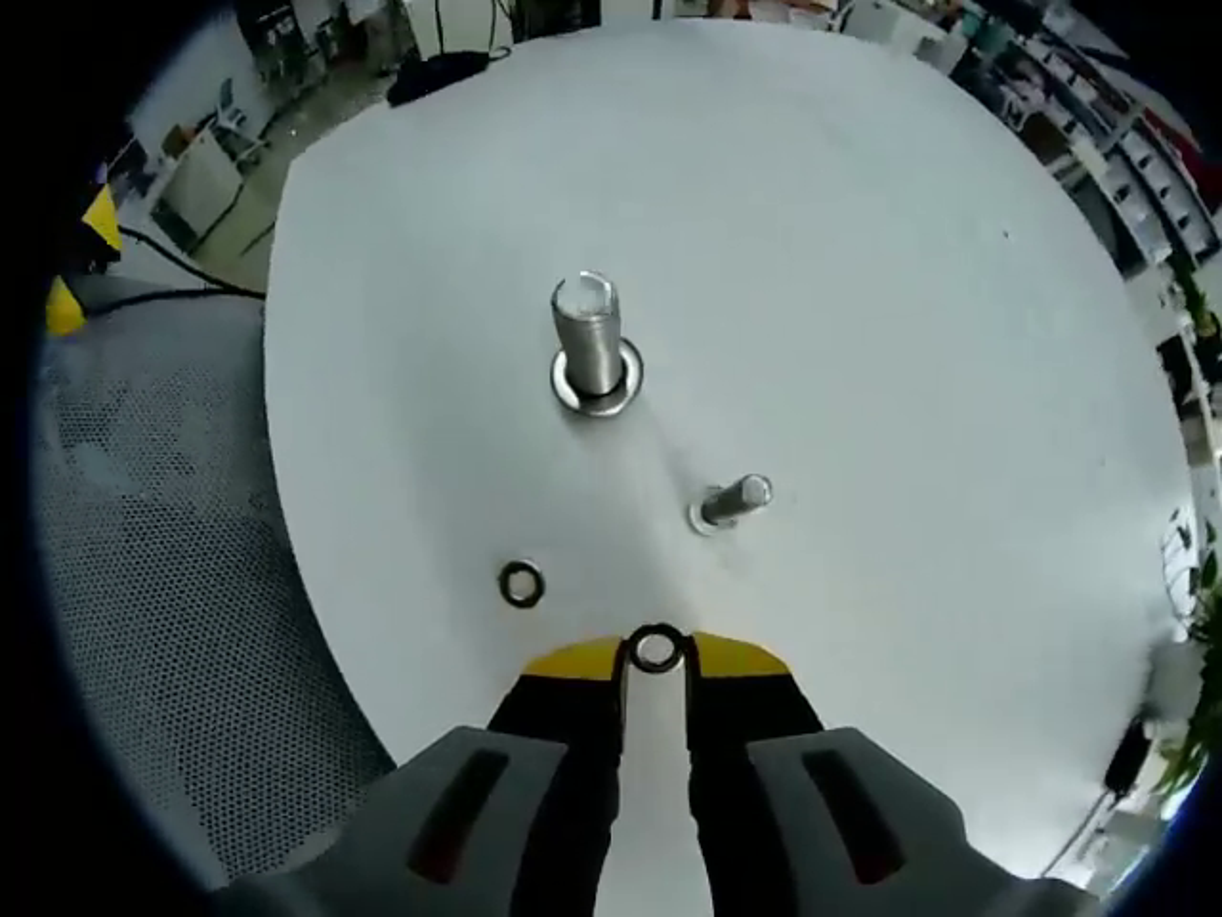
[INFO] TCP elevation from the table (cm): 2.3
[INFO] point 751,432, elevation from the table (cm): 0.0
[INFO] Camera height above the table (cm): 15.9
